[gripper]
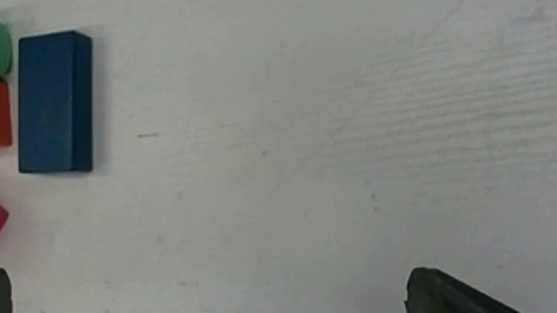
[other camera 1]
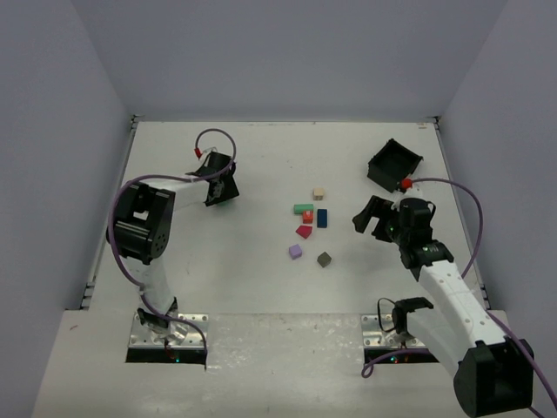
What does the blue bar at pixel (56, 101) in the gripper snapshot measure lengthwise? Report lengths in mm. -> I'd guess 58mm.
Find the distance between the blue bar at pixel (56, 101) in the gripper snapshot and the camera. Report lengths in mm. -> 275mm from the camera.
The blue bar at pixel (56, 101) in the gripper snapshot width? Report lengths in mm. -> Probably around 32mm.
